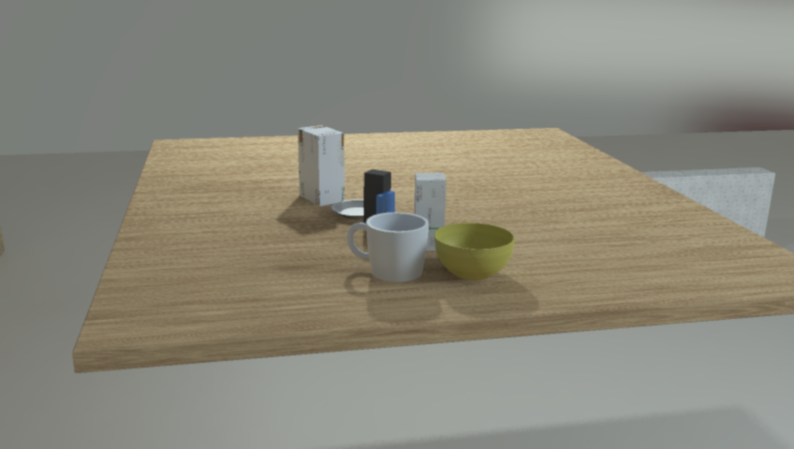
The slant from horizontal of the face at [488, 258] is 82 degrees.
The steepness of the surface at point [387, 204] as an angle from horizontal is 90 degrees.
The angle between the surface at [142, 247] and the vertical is 90 degrees.
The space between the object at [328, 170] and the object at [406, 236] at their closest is 29.7 cm.
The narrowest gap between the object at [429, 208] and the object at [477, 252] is 4.0 cm.
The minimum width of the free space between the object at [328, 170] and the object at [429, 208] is 25.0 cm.
